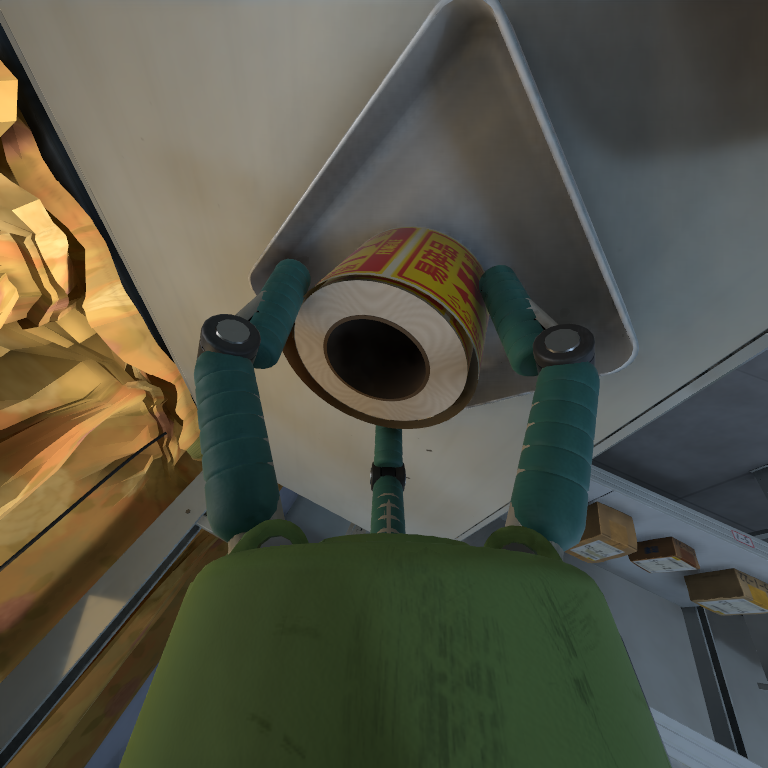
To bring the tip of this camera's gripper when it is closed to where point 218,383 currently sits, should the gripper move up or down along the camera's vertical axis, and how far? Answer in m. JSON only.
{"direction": "down", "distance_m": 0.022}

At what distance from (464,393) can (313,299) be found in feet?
0.235

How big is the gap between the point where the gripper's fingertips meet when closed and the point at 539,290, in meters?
0.075

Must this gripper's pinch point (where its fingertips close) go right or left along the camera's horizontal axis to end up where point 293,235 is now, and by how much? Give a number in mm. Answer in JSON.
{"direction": "left", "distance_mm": 52}

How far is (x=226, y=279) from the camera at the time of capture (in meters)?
0.221

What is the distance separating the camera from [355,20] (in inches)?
4.11

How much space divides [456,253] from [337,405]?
0.087 m

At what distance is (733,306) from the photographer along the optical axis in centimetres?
11.5

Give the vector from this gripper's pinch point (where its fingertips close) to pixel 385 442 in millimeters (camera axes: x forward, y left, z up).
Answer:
(10, 3, -51)

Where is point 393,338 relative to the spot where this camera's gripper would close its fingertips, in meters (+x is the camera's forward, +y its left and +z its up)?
(0.030, -0.001, 0.003)

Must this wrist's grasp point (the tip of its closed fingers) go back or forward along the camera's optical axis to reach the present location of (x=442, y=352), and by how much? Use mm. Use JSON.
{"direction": "back", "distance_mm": 28}

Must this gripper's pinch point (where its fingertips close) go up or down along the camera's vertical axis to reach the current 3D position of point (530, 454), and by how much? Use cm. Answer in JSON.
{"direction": "down", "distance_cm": 3.8}

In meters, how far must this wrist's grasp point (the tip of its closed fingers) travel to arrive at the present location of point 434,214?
0.060

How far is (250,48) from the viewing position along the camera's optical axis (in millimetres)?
122

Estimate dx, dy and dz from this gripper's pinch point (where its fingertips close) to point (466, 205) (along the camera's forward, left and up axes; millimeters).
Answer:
(-1, -33, 56)

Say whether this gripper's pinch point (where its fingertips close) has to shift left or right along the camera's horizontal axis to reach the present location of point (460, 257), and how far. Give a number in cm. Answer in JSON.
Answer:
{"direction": "right", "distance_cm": 2.7}

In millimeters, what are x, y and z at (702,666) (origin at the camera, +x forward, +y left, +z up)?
(954, -1059, -939)

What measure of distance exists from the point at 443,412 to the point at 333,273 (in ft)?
0.240

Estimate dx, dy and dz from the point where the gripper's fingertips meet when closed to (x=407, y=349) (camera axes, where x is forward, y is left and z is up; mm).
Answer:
(23, -9, -4)

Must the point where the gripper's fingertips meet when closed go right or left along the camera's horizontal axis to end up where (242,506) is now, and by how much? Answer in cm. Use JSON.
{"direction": "left", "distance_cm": 3.1}
